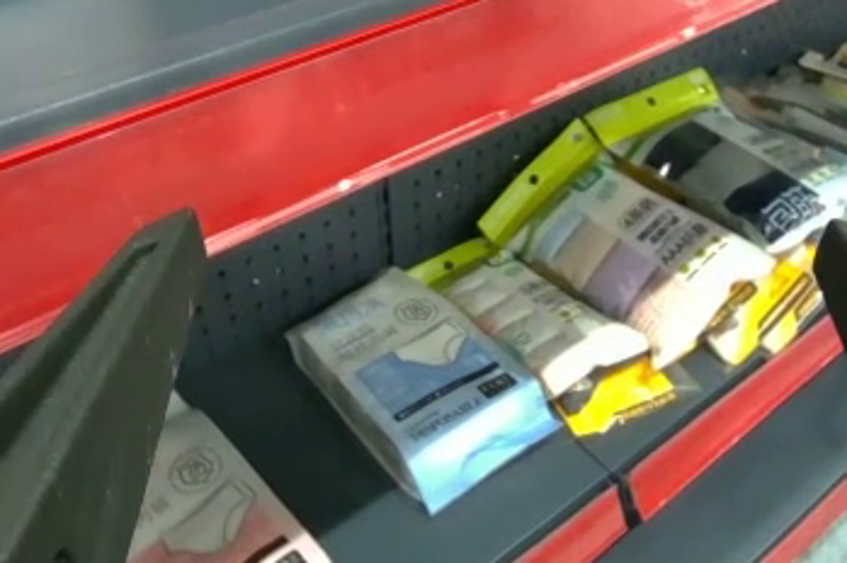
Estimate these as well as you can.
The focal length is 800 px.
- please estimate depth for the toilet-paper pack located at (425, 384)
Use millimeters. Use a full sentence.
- The toilet-paper pack located at (425, 384) appears at a camera distance of 611mm.
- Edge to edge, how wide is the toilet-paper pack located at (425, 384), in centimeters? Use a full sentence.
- From the image, the width of the toilet-paper pack located at (425, 384) is estimated at 12.8cm.
